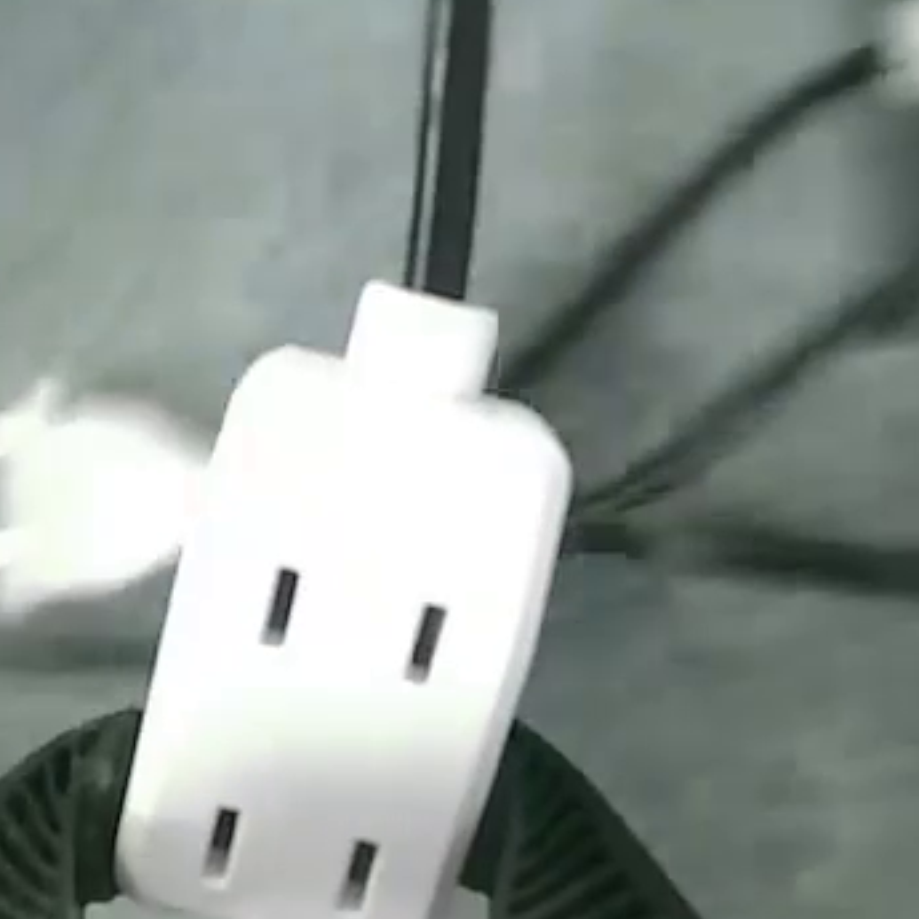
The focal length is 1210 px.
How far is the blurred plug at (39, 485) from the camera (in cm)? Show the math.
Real size ≈ 3.2 cm
Edge pixels: (10, 616), (63, 382)
Size in the image = √((63 − 10)² + (616 − 382)²) = 240 px
Distance from the camera = focal length × real size ÷ size in the image = 1210 × 3.2 ÷ 240 = 16.1 cm
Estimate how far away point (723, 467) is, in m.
0.143
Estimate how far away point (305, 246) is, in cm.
15.0
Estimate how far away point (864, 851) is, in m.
0.141
